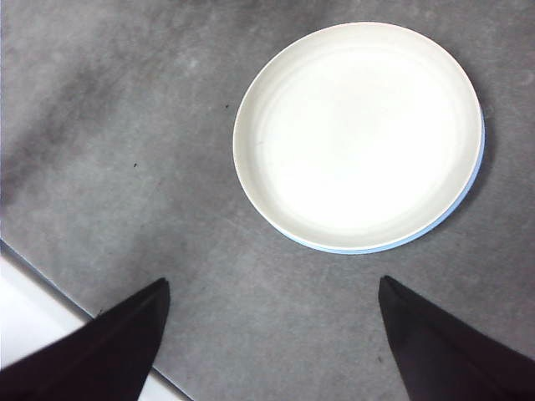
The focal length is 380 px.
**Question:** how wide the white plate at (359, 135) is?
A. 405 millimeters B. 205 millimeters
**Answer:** B.

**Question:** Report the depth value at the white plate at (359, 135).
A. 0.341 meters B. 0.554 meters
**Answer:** A.

